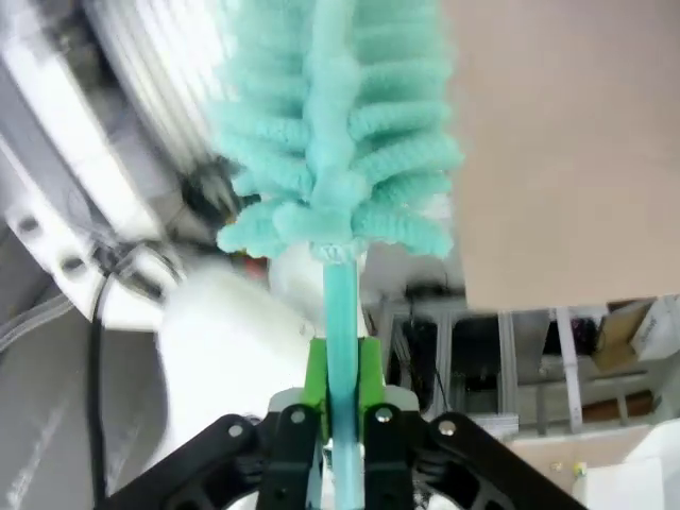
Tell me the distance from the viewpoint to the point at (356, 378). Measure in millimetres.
about 118 mm
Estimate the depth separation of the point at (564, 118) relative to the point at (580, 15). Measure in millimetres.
about 79 mm
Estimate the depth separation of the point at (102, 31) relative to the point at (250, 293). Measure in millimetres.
about 166 mm
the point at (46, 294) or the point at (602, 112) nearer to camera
the point at (602, 112)
